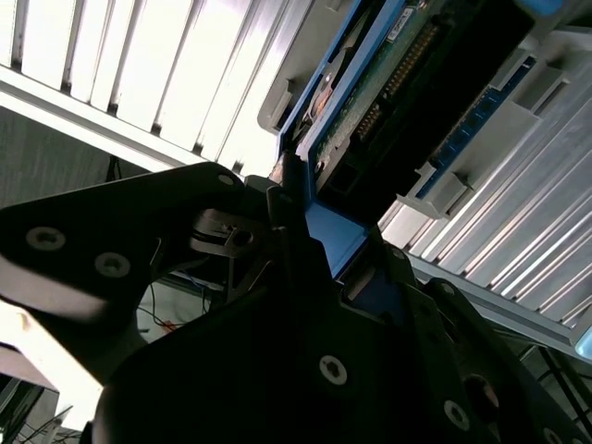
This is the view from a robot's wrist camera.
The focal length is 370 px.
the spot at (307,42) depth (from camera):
28.5 cm
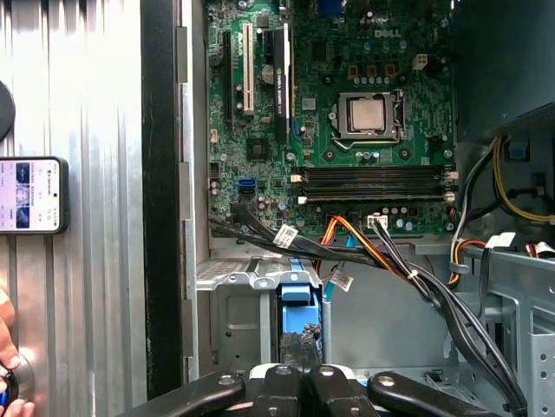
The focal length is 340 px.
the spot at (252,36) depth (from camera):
33.8 cm
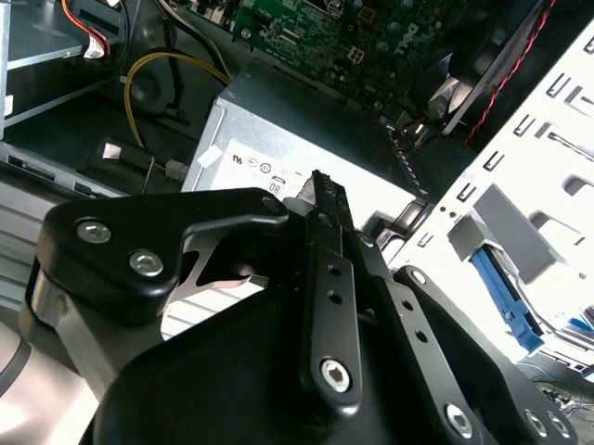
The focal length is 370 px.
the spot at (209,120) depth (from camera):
20.4 cm
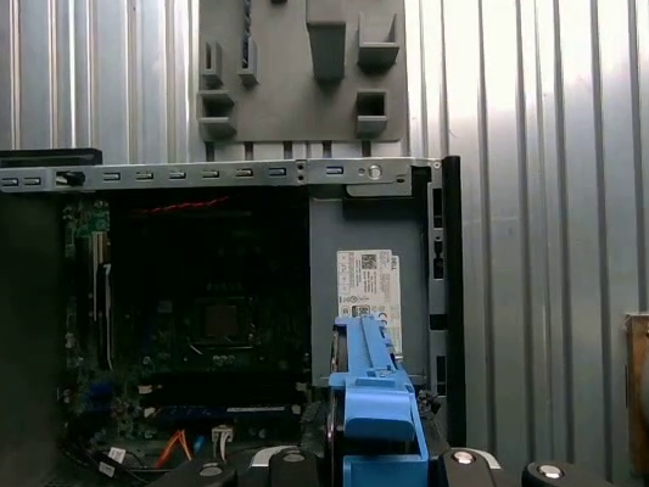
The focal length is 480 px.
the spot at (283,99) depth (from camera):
48.1 cm
